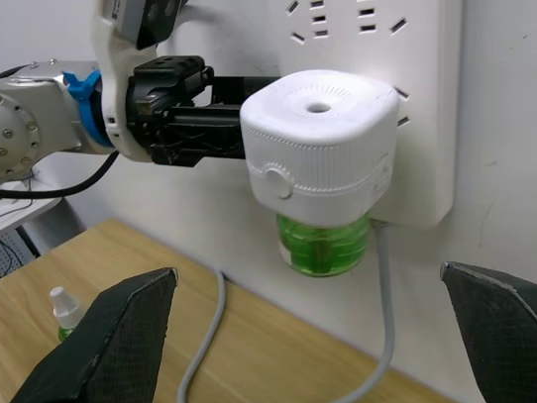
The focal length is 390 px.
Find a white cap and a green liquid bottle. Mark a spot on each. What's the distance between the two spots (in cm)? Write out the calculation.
White cap: pixel (69, 312), depth ≈ 39.6 cm
Green liquid bottle: pixel (315, 251), depth ≈ 17.5 cm
Difference in the image plane ≈ 24.1 cm
Depth difference = 39.6 - 17.5 = 22.1 cm
Straight-line distance = sqrt(difference in the image plane^2 + depth difference^2) = sqrt(24.1^2 + 22.1^2) = 32.7 cm
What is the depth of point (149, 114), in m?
0.203
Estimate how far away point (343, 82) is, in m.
0.163
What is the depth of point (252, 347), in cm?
36.3
